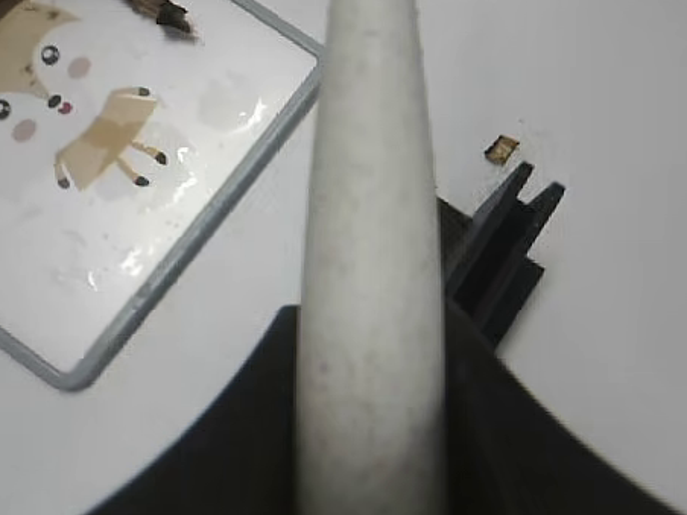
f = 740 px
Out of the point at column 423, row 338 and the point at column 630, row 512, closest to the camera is the point at column 630, row 512.
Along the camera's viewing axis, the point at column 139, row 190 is three hundred ninety-three millimetres out.
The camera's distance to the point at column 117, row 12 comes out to four hundred six millimetres.
